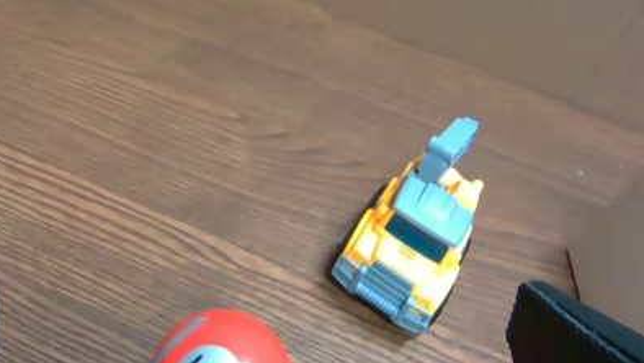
**To back off from the red ball, should the gripper slide right or left?**
right

**Which vertical image direction should the gripper follow to keep its distance from the red ball?**
up

**If the robot picked up the red ball, which way would it have to carry it in the image to reach the toy truck, down or up?**
up

**In the photo, is the toy truck further right or further left than the red ball?**
right

**Can you tell me whether moving the gripper 4 centimeters forward would leave its fingertips short of the red ball? (yes/no)**
yes

